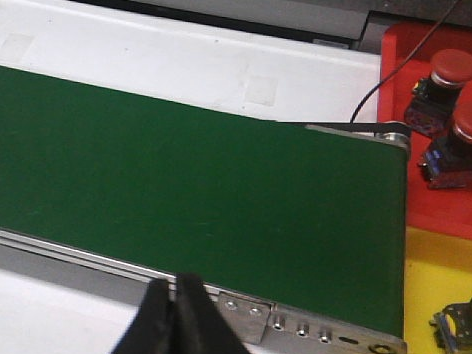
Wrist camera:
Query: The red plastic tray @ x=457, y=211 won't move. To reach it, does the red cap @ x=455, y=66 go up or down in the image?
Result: down
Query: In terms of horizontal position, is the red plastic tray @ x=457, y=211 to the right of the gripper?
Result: yep
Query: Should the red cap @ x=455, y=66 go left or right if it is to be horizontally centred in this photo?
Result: left
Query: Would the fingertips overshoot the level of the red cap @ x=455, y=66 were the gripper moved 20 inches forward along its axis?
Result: yep
